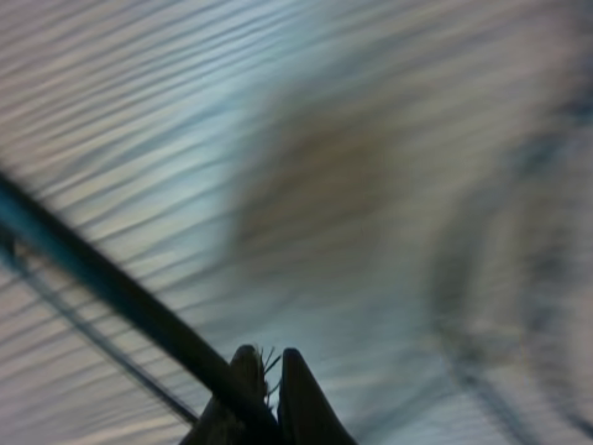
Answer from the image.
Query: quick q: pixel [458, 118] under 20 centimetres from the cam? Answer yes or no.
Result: Yes
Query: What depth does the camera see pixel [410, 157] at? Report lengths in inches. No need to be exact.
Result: About 6 inches
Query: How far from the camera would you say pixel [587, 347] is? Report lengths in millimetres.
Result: About 178 millimetres
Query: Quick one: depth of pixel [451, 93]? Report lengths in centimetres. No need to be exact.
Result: About 15 centimetres
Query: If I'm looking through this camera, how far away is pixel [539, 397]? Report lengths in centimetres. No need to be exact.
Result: About 18 centimetres
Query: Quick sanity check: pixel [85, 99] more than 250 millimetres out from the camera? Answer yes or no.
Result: No
